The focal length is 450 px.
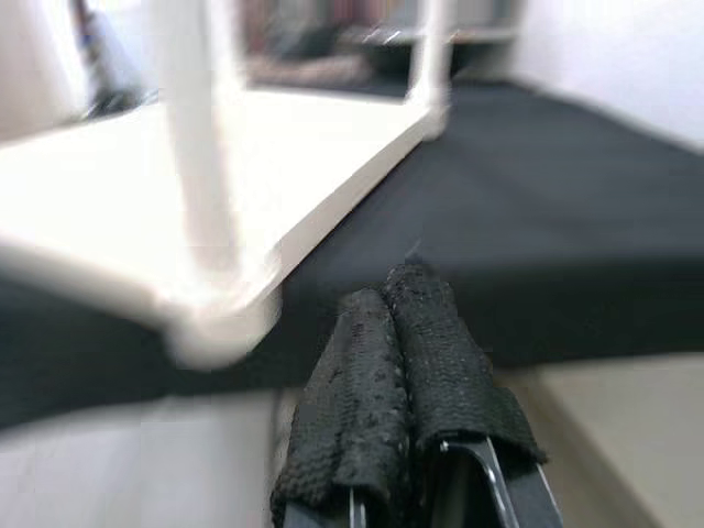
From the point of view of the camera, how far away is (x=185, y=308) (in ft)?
0.894

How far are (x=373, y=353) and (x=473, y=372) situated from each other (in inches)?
0.58

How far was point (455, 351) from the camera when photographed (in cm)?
6.7

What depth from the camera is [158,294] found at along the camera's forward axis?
29.7 cm

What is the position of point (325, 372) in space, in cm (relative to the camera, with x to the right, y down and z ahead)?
(-0.5, 1.7, 6.8)

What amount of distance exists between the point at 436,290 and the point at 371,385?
3.0 cm

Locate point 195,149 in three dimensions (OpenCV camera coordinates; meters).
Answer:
(-0.081, -0.057, 0.225)

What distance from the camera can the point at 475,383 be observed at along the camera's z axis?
0.062 m

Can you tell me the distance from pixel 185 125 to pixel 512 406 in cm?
20.8

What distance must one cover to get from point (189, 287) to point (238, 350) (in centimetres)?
4.9

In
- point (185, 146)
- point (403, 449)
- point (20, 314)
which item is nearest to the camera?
point (403, 449)

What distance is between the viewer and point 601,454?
88.8 centimetres

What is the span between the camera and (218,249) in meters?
0.254

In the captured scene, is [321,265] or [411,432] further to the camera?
[321,265]

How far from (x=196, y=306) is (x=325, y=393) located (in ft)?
0.731

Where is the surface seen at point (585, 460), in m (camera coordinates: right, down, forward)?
(0.453, 0.392, 0.890)

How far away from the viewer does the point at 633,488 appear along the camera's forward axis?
836mm

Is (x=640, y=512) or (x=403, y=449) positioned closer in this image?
(x=403, y=449)

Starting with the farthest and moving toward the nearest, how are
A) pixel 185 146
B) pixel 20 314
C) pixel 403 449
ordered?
pixel 20 314, pixel 185 146, pixel 403 449

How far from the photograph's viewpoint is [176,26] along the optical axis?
0.196 meters

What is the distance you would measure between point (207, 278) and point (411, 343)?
8.51 inches

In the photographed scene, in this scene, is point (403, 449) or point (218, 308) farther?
point (218, 308)

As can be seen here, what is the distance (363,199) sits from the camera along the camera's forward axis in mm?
508
